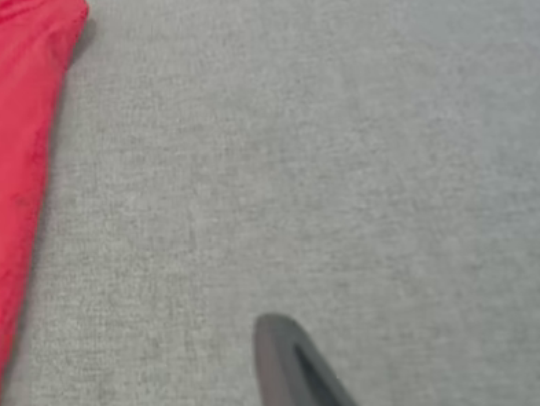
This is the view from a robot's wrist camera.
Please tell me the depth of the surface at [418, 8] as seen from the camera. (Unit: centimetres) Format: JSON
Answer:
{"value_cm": 33.2}
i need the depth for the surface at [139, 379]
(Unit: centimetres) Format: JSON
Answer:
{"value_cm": 19.5}
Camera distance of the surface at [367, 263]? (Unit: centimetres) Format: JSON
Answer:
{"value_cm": 22.6}
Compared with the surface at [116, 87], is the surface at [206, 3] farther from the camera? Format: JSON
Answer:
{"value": true}
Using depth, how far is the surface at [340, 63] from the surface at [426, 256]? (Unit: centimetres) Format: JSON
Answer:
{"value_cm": 10.6}
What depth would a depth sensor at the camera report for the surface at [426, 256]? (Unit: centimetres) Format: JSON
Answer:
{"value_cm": 22.8}
